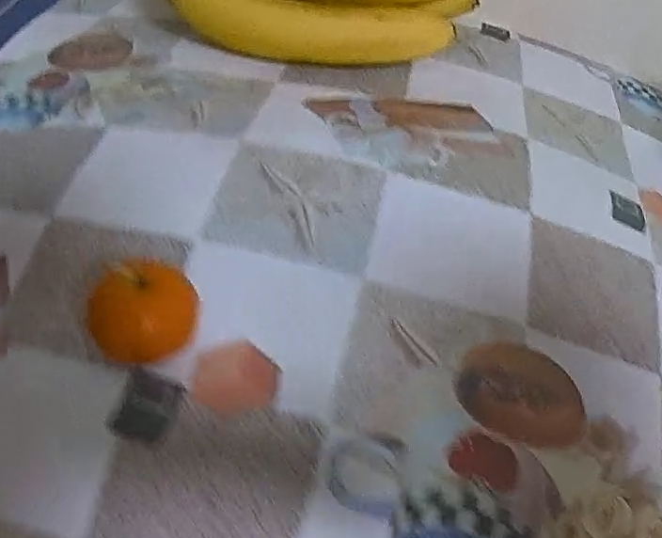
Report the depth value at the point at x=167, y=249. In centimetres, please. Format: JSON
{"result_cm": 22.5}
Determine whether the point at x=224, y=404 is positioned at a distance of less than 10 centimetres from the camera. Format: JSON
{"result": false}
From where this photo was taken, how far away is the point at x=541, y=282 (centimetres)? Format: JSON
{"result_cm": 23.7}
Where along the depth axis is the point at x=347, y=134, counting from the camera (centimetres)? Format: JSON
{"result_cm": 27.7}
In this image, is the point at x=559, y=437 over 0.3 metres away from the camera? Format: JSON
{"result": false}
